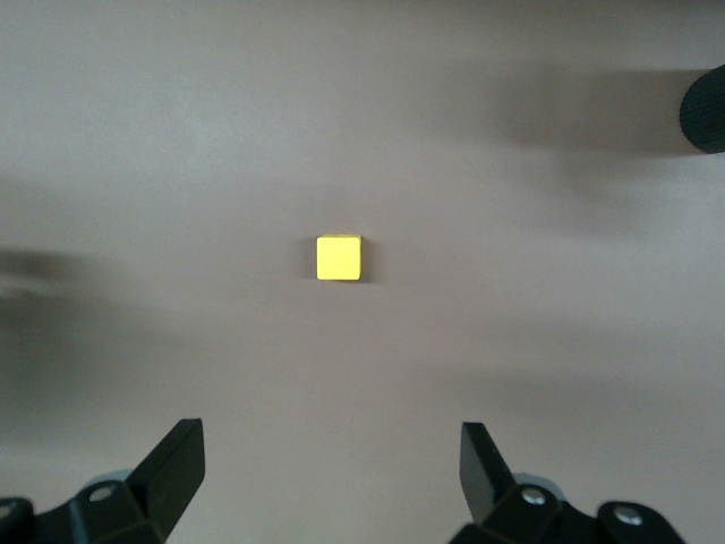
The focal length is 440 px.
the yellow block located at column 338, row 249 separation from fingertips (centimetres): 35.9
